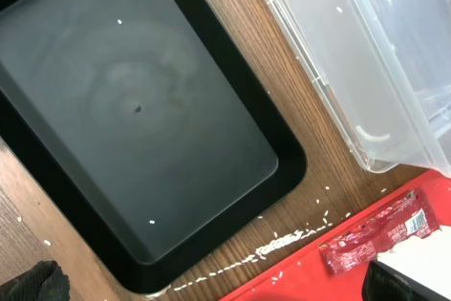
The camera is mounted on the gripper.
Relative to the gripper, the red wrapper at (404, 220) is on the right.
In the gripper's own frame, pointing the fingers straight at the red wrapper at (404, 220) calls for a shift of 19.6 centimetres to the right and 11.7 centimetres down.
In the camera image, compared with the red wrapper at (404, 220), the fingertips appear lower.
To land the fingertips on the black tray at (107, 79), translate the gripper 9.6 centimetres to the left, 2.2 centimetres up and 21.0 centimetres forward.
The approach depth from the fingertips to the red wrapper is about 19.3 centimetres.
